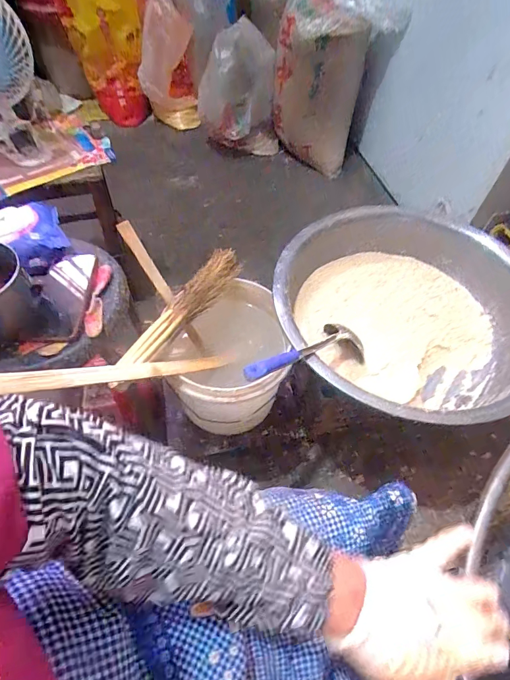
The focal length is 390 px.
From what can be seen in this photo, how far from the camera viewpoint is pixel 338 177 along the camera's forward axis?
5.512 feet

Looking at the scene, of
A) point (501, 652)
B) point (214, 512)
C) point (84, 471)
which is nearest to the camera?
point (84, 471)

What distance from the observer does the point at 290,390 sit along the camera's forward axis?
893mm

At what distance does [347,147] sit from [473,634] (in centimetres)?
162.5

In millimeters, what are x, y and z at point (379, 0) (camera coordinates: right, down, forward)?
(391, -1069, 1230)

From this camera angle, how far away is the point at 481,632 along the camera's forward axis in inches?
12.91

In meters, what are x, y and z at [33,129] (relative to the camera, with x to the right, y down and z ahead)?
(-0.502, -0.478, 0.888)

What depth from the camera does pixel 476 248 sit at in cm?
87.4

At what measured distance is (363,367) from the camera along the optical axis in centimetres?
78.9

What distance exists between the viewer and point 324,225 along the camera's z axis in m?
0.882

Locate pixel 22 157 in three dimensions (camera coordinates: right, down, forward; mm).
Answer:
(-554, -433, 929)

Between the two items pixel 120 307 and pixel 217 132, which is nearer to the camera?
pixel 120 307

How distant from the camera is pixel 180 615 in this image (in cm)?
36.1

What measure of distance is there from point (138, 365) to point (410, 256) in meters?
0.684

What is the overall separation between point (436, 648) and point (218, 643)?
193 mm

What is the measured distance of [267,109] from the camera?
5.153 feet

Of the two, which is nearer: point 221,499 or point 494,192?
point 221,499

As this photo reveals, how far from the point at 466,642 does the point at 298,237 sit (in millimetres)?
714

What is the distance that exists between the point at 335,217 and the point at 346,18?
32.94 inches

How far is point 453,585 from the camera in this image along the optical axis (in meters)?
0.345

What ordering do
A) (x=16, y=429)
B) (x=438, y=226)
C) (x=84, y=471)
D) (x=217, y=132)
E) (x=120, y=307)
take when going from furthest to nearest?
(x=217, y=132)
(x=438, y=226)
(x=120, y=307)
(x=84, y=471)
(x=16, y=429)

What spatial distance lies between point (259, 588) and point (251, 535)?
0.041 m

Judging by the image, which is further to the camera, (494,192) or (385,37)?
(385,37)
